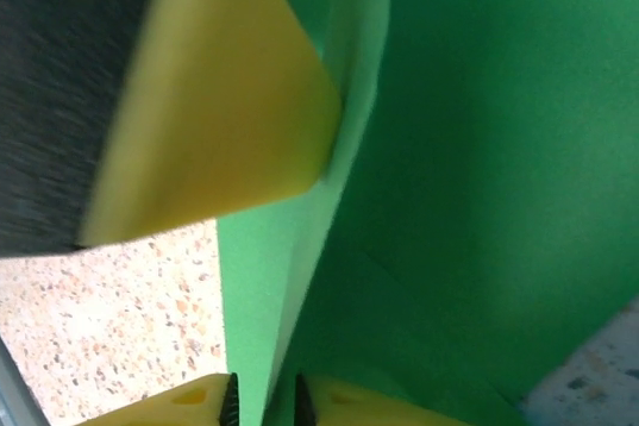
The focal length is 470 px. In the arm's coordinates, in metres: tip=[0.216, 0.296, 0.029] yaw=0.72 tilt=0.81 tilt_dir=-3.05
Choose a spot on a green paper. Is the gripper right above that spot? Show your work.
Green paper: pixel (473, 171)
Going straight down, the gripper lands at: (323, 370)
Error right in the picture ≈ 0.034 m
Error up in the picture ≈ 0.043 m
Picture right, in the arm's axes = (cos(yaw), sin(yaw)) = (cos(0.72), sin(0.72)) = (0.752, 0.659)
Picture up, in the arm's axes = (-sin(yaw), cos(yaw)) = (-0.659, 0.752)
Move = error right × picture right + error up × picture up = 0.034 × (0.752, 0.659) + 0.043 × (-0.659, 0.752) = (-0.003, 0.055) m
Goal = tip + move = (0.216, 0.296) + (-0.003, 0.055) = (0.213, 0.351) m
Distance to move = √((-0.003)² + 0.055²) = 0.055 m
Lined up (within 0.02 m)? 0.055 ≥ 0.02, so no
